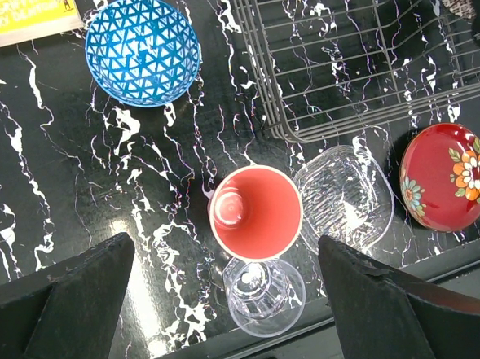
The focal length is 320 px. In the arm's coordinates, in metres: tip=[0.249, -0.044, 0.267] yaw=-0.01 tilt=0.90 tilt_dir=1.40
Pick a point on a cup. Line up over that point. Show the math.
Cup: at (254, 213)
Where the gripper would land: (189, 217)
Gap right in the image ≈ 0.080 m
Gap up in the image ≈ 0.006 m
Image right, in the arm's axes = (cos(yaw), sin(yaw)) = (cos(-0.01), sin(-0.01)) = (1.000, -0.010)
Image up, in the arm's axes = (-sin(yaw), cos(yaw)) = (0.010, 1.000)
Move = gap right × image right + gap up × image up = 0.080 × (1.000, -0.010) + 0.006 × (0.010, 1.000) = (0.080, 0.005) m
New position = tip + move = (0.249, -0.044) + (0.080, 0.005) = (0.329, -0.039) m
Distance to move = √(0.080² + 0.005²) = 0.080 m
Already lined up (within 0.02 m)? 0.080 ≥ 0.02, so no
